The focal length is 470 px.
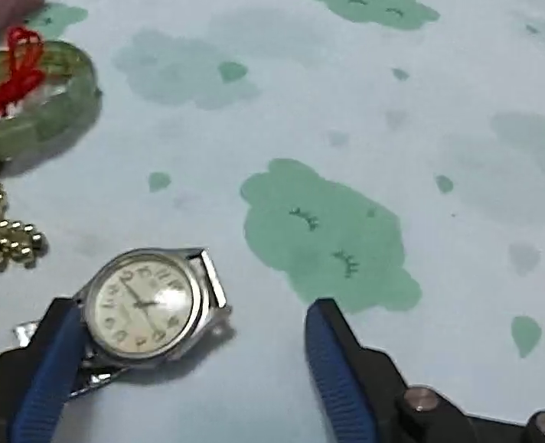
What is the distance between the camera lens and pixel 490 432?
7.5 centimetres

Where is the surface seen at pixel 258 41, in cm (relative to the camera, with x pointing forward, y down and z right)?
(20.1, -8.1, -0.5)

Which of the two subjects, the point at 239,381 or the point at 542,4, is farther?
the point at 542,4

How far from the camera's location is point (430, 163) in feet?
0.559

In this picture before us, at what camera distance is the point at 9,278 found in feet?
0.424

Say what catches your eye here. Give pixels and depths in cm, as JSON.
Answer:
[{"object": "watch", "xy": [153, 305], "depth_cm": 11.8}]

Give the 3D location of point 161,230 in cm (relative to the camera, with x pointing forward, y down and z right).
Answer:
(14.5, 0.3, -3.5)

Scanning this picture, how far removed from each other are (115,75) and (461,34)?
17.4cm

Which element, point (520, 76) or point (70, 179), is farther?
point (520, 76)

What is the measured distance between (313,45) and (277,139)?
62 mm

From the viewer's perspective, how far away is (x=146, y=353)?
112mm

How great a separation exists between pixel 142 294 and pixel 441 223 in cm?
10.1

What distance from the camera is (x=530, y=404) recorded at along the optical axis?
120 mm

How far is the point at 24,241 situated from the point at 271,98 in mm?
107

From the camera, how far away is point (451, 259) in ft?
0.482

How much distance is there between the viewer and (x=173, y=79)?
0.183 m

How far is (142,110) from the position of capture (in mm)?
172
